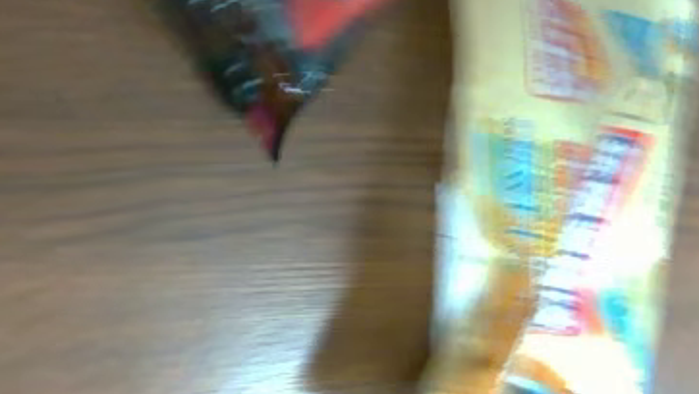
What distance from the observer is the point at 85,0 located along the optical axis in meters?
0.167

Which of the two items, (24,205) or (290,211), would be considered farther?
(290,211)

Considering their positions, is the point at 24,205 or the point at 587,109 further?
the point at 587,109

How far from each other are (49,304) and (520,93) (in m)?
0.167

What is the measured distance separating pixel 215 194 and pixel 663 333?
26.9 cm

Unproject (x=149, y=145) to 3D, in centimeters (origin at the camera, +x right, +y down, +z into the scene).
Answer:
(-6.0, -1.5, 18.4)

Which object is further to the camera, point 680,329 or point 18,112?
point 680,329

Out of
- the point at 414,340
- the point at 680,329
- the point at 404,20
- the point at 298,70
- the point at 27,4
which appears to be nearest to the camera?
the point at 27,4

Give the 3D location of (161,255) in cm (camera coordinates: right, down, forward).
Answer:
(-5.9, 1.9, 19.4)

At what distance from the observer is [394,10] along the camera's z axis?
21.5 cm

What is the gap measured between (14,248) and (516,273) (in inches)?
6.59

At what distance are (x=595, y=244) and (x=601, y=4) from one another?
0.287 feet

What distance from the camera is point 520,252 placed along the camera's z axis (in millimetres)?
230

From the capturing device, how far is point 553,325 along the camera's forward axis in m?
0.241

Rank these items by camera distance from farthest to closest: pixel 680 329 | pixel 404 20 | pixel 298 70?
pixel 680 329 → pixel 404 20 → pixel 298 70

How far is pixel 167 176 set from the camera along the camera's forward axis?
0.189m

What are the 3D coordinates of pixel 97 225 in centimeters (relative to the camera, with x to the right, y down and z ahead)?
(-7.5, 0.8, 18.1)

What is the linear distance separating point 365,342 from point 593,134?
11.4cm

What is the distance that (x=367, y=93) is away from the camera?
217 mm

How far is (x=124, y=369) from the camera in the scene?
19.6 centimetres

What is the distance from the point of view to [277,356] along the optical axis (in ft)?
0.736

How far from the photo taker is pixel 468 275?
0.228 metres
